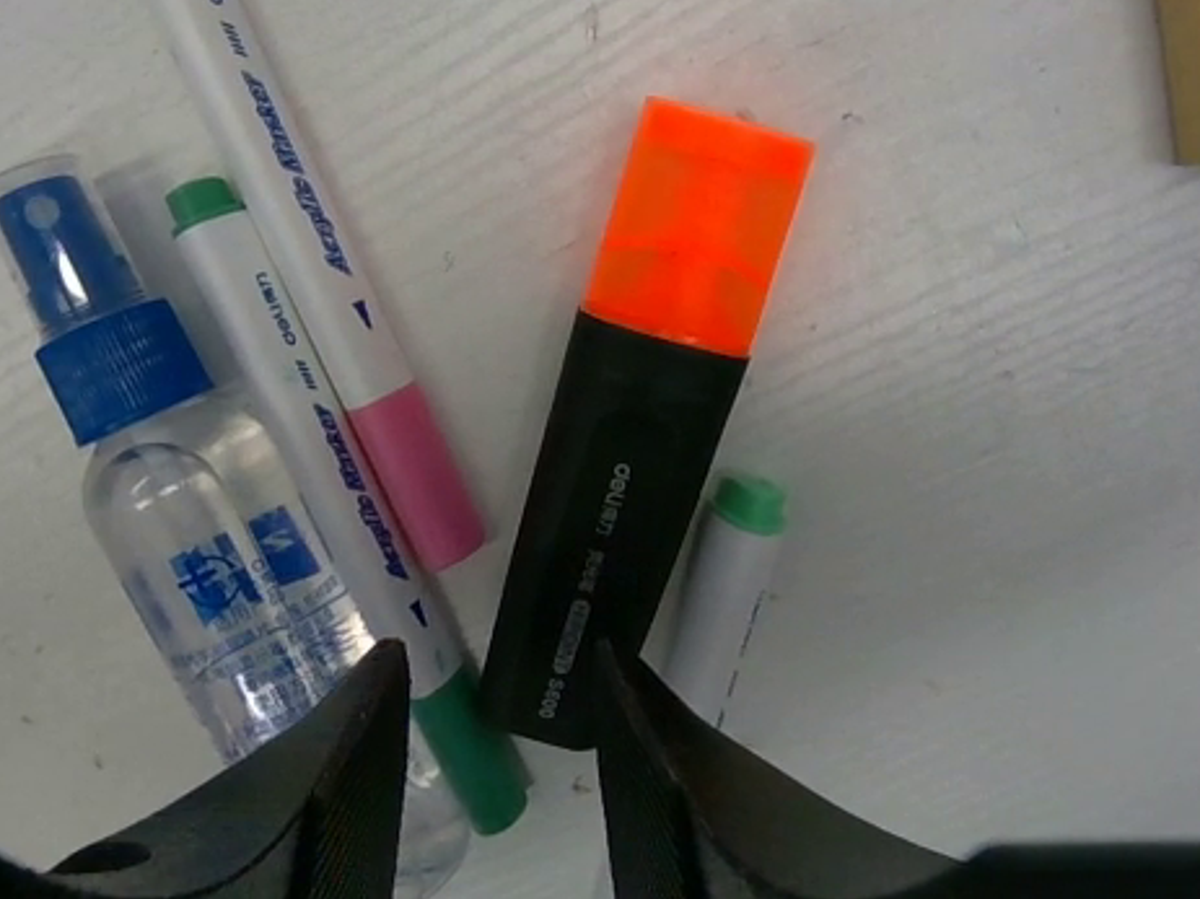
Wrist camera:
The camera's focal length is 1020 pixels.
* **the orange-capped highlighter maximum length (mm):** 103
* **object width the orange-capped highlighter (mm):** 26
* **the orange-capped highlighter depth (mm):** 144
